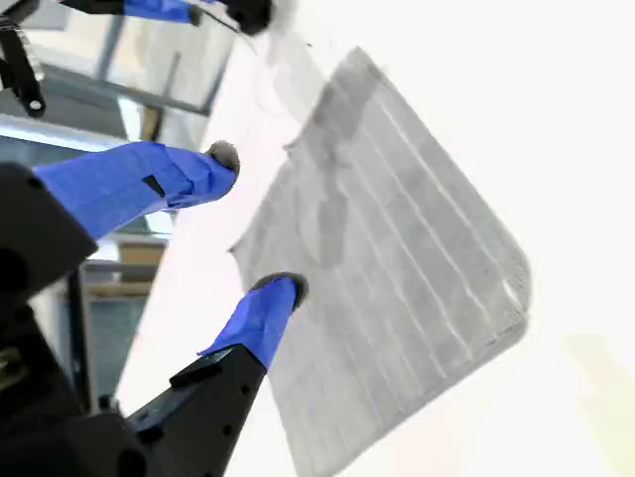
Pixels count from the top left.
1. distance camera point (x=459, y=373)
282 millimeters
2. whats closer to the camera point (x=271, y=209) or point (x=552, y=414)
Point (x=552, y=414)
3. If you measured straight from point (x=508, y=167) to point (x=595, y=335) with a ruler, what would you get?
105 millimeters
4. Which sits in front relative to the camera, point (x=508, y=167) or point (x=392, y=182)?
Point (x=508, y=167)
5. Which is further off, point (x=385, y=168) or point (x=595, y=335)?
Point (x=385, y=168)
